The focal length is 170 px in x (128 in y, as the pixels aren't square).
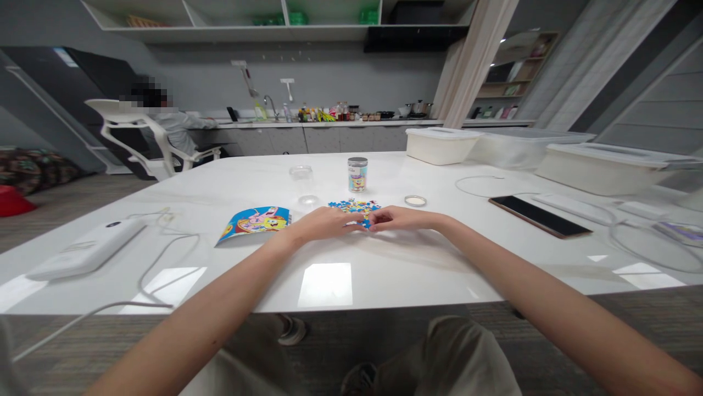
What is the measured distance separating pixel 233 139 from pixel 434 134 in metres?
2.19

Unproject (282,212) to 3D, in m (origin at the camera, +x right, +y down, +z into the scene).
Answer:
(-0.151, 0.040, 0.389)

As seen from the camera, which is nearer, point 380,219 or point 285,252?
point 285,252

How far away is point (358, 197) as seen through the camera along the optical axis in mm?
482

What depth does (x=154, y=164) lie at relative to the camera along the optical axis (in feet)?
5.14

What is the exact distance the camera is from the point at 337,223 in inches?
11.30

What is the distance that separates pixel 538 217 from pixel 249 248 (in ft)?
1.98

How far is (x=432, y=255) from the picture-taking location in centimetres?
29.1

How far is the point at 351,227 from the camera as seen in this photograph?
319 millimetres

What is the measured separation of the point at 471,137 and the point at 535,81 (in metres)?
2.63

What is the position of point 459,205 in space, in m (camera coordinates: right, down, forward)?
(0.282, 0.022, 0.433)

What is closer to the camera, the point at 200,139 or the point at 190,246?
the point at 190,246

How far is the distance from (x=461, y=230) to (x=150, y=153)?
2493mm

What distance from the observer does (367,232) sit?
338 millimetres

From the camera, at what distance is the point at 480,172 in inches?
24.69

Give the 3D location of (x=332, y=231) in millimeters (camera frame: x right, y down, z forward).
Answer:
(-26, 74, 285)

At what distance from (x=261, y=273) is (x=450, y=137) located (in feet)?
2.53

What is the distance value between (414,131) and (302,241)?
802mm

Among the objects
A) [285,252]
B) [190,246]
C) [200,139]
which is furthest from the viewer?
[200,139]

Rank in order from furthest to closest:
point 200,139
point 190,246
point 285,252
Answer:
1. point 200,139
2. point 190,246
3. point 285,252

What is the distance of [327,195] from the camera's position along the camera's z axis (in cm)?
49.9

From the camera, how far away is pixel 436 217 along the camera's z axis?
0.939 ft
